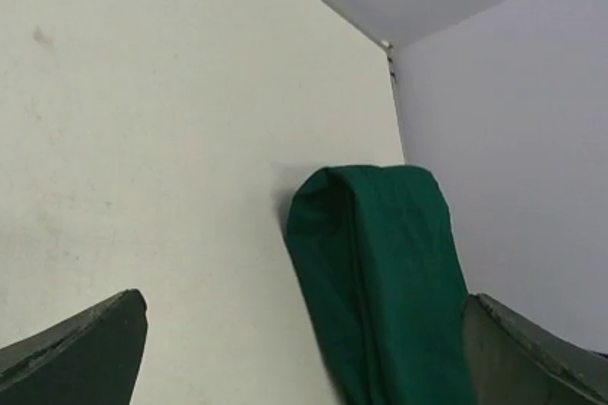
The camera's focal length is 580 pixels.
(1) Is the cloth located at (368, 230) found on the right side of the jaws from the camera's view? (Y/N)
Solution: Y
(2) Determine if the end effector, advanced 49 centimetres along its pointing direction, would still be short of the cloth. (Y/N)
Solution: N
